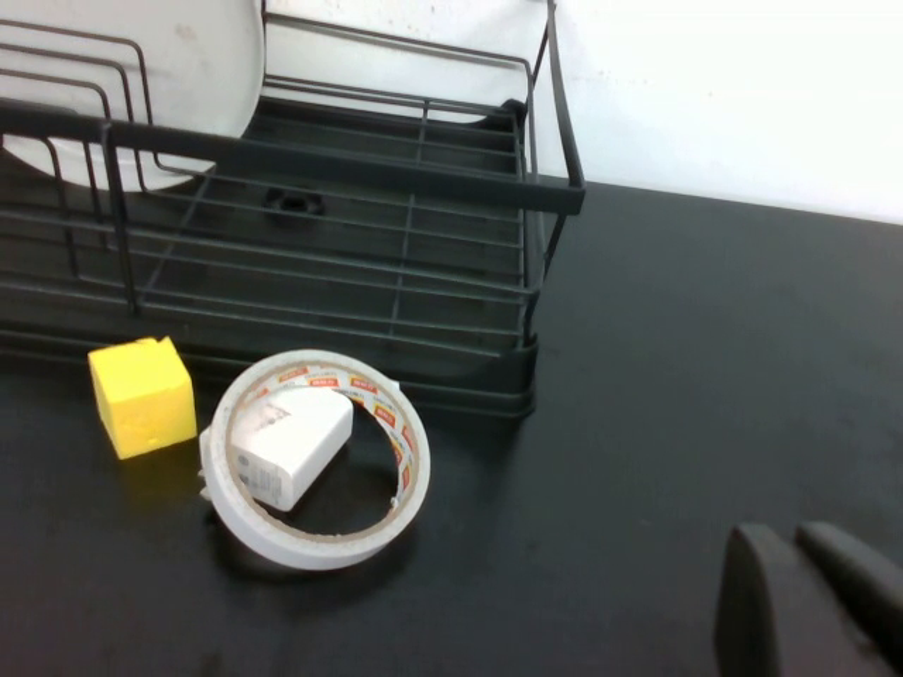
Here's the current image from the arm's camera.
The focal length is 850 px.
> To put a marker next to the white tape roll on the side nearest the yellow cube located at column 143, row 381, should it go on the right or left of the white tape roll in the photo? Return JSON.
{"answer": "left"}
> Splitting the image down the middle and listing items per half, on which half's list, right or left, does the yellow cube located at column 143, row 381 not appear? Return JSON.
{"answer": "right"}
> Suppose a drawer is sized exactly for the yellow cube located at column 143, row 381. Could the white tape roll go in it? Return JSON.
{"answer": "no"}
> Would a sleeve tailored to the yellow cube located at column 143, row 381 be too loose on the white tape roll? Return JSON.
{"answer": "no"}
